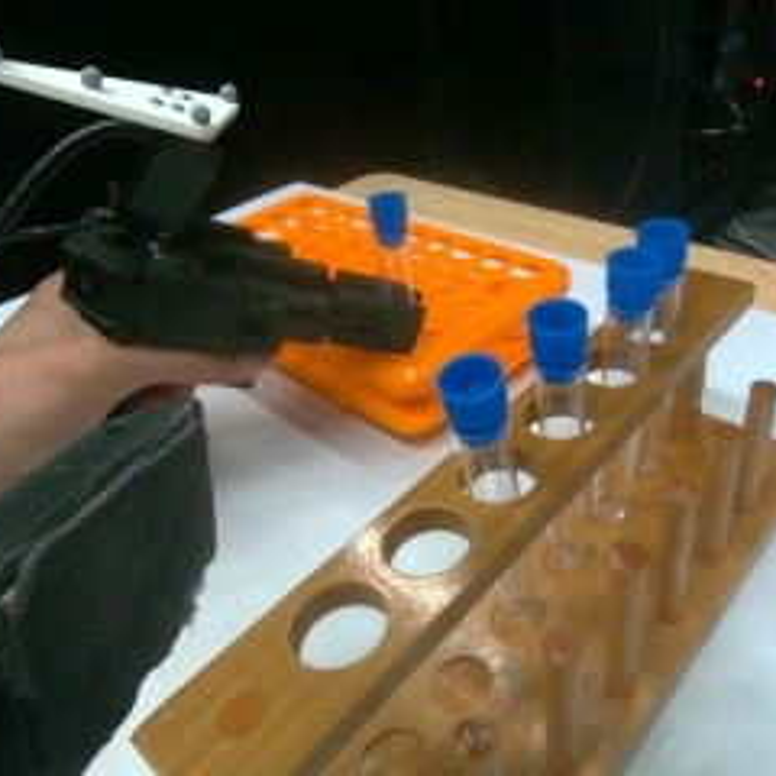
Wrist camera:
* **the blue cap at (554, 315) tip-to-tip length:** 2.2 cm.
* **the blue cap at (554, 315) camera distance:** 18.9 cm.
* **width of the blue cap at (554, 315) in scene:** 1.4 cm.
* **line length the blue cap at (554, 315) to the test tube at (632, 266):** 3.7 cm.
